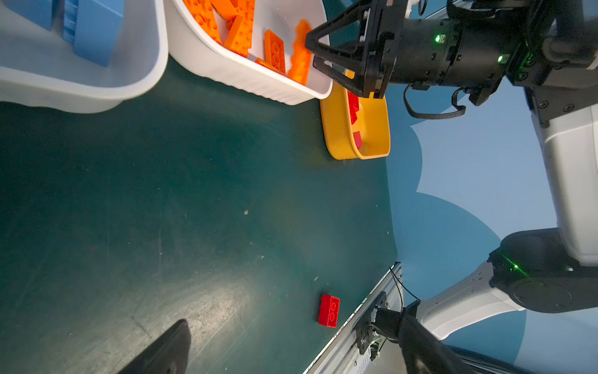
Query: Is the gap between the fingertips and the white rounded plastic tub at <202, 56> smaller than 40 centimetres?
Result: Yes.
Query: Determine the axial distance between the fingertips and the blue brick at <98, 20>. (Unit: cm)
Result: 9.7 centimetres.
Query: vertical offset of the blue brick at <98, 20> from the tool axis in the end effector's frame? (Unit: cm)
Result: Up 12.1 centimetres.
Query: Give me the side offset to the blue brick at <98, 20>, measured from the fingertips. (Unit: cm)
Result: Left 11.9 centimetres.
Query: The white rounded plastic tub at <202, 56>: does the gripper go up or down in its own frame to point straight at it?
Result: Up.
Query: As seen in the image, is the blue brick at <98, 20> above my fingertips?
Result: Yes.
